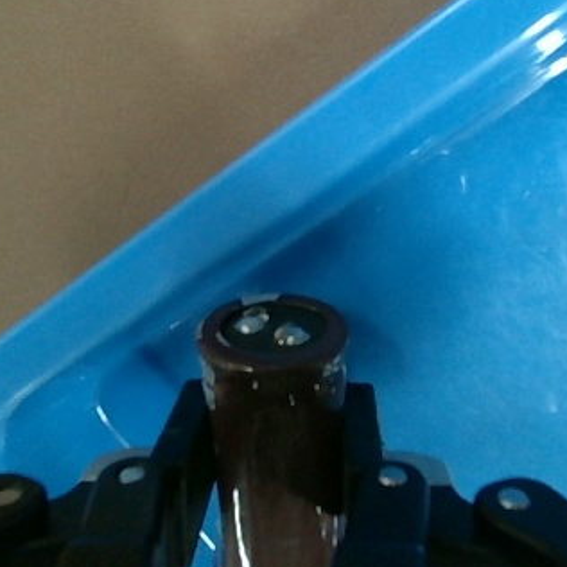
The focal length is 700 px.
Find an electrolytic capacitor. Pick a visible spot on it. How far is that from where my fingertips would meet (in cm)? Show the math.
Where the fingertips would meet: at (277, 446), depth: about 16.4 cm
Electrolytic capacitor: at (270, 350), depth: about 12.9 cm
Forward = object depth - fingertip depth = 12.9 - 16.4 = -3.5 cm
Right of the fingertips: about 0.1 cm
Down from the fingertips: about -3.1 cm
Straight-line distance = sqrt(forward^2 + right^2 + down^2) = sqrt((-3.5)^2 + 0.1^2 + (-3.1)^2) = 4.7 cm
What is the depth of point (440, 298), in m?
0.159
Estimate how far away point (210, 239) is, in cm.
13.1
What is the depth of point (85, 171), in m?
0.165
